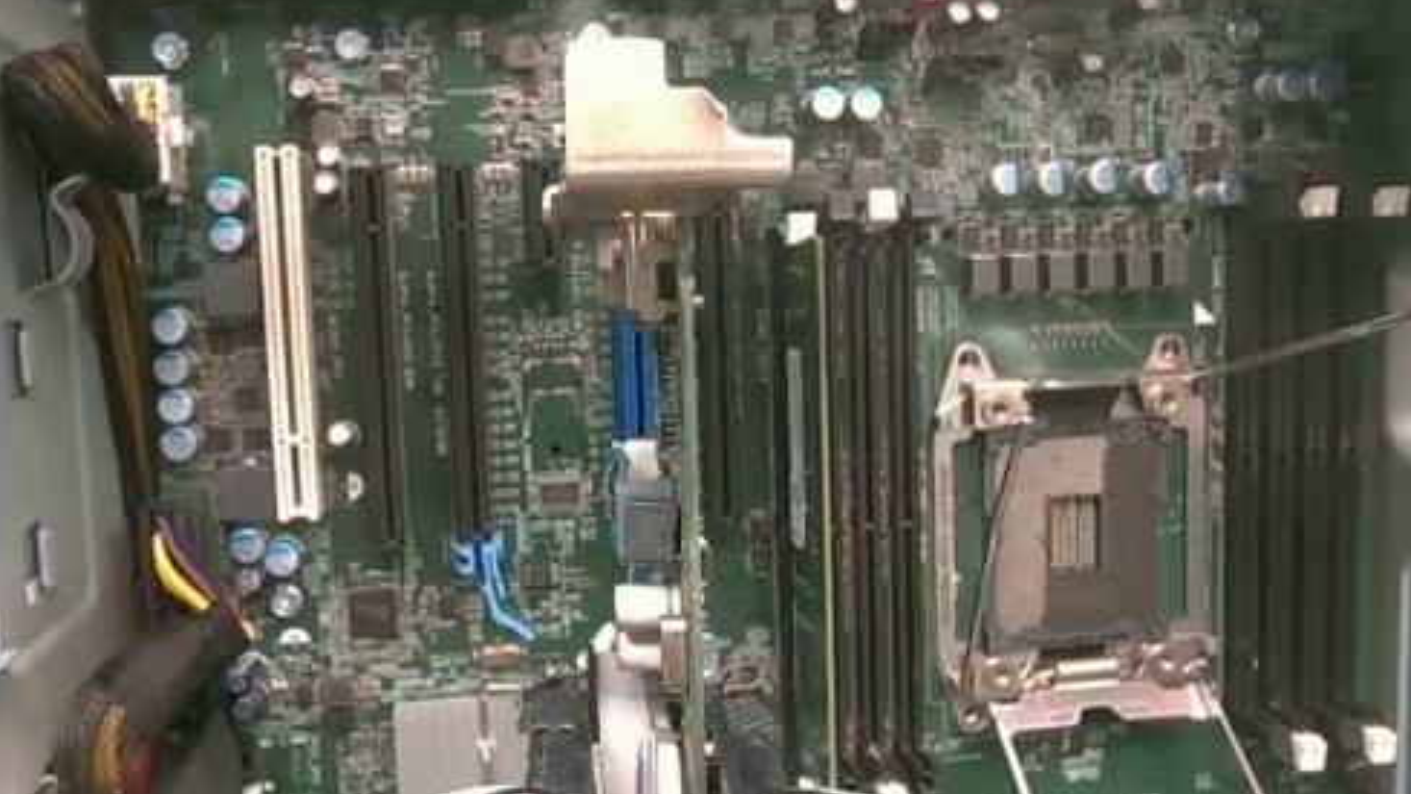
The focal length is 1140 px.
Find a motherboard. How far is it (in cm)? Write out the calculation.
Position in the image: (930, 394)
Edges: (159, 442), (1362, 409)
Size in pixels = √((1362 - 159)² + (442 - 409)²) = 1203 px
Actual size ≈ 30.9 cm
Depth = focal length × actual size / size in pixels = 1140 × 30.9 / 1203 = 29.3 cm
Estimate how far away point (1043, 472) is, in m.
0.295
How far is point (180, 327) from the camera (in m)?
0.262
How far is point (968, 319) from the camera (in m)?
0.291
